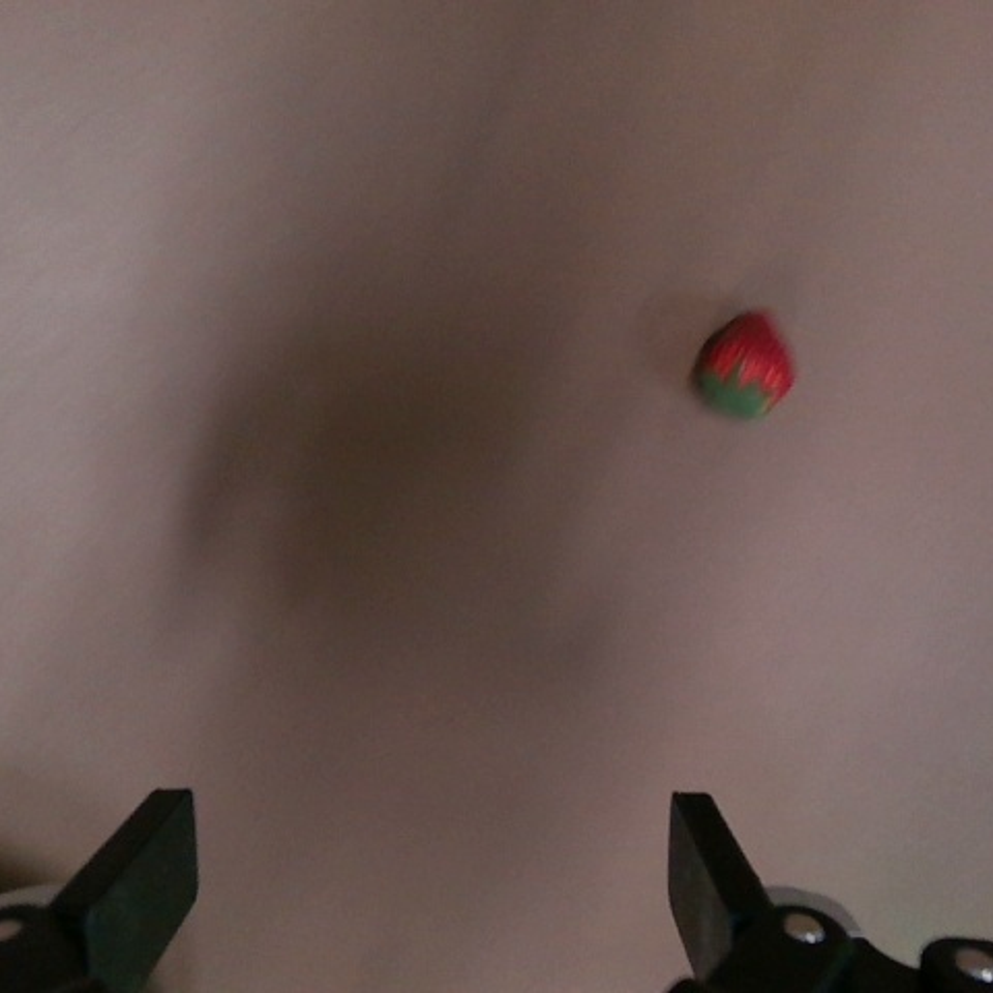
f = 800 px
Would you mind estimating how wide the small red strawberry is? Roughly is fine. around 32 mm
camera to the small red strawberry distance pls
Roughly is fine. around 273 mm
